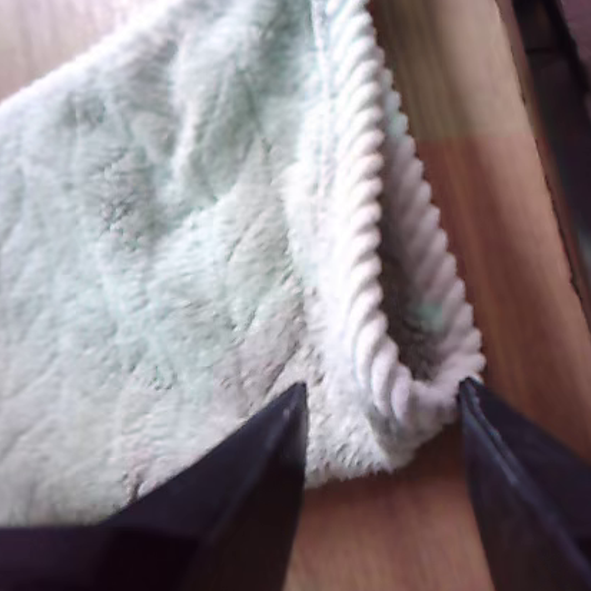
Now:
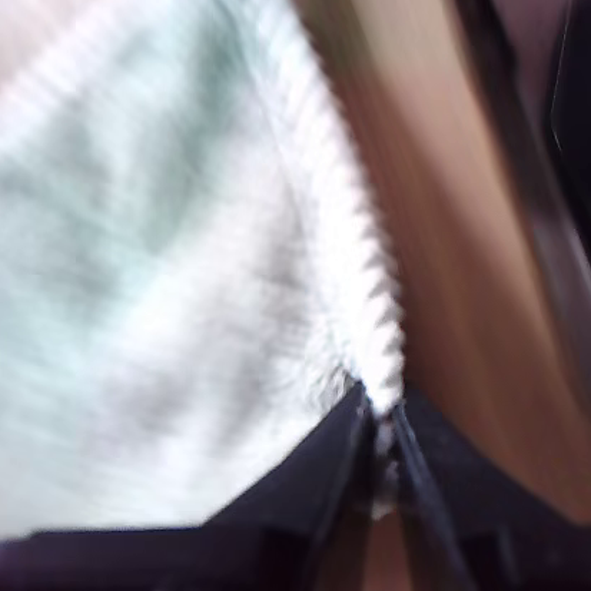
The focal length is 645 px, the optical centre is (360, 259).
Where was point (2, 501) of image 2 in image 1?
[34, 393]
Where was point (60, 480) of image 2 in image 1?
[87, 373]
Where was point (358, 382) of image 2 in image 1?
moved
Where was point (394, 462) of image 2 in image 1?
on the gripper
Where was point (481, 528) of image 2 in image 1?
on the gripper
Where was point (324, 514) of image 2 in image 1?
on the gripper
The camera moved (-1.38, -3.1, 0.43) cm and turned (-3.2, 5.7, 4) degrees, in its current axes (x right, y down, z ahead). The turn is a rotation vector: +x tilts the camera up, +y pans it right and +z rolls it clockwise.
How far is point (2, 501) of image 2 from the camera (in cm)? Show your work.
In image 1: (34, 393)
Lens distortion: small
With the camera's turn undone = (34, 393) rotated by (3.2, -5.7, -4) degrees = (-37, 388)
Disparity in y = 388 - 501 = -113 px
Pixels from centre = 388 - 259 = 129 px
Depth = (focal length * move down - pixels from centre * move ahead) / disparity = (645 * (-3.1) - 129 * 0.43) / (-113) = (-1999.5 - 55.47) / (-113) = -2054.97 / (-113) = 18.2 cm
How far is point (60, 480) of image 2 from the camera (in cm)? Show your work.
In image 1: (87, 373)
Lens distortion: small
With the camera's turn undone = (87, 373) rotated by (3.2, -5.7, -4) degrees = (19, 362)
Disparity in y = 362 - 480 = -118 px
Pixels from centre = 362 - 259 = 103 px
Depth = (focal length * move down - pixels from centre * move ahead) / disparity = (645 * (-3.1) - 103 * 0.43) / (-118) = (-1999.5 - 44.29) / (-118) = -2043.79 / (-118) = 17.3 cm
